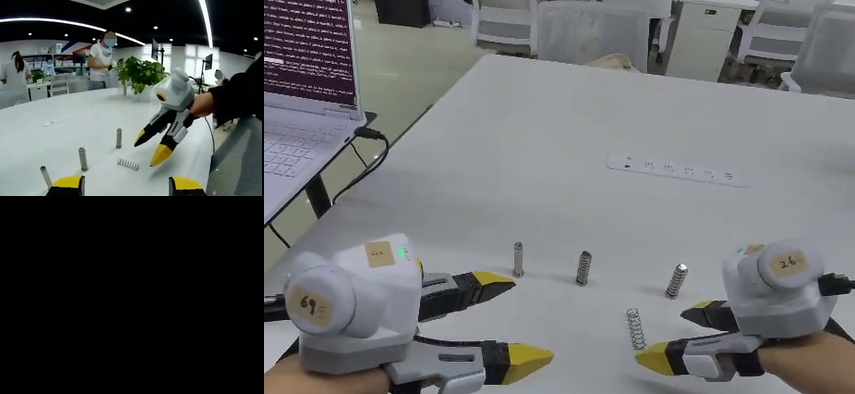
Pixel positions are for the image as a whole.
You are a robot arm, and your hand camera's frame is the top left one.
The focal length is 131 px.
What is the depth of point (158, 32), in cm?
425.2
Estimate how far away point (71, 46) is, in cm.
485.7
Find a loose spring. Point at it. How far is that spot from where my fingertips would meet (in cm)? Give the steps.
Where the fingertips would meet: at (133, 178), depth ≈ 11.6 cm
Loose spring: at (128, 163), depth ≈ 30.0 cm
Ahead = object depth - fingertip depth = 30.0 - 11.6 = 18.4 cm
Right of the fingertips ≈ -0.6 cm
Down from the fingertips ≈ 5.2 cm
Straight-line distance = √(ahead² + right² + down²) = √(18.4² + (-0.6)² + 5.2²) = 19.1 cm
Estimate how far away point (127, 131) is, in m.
0.468
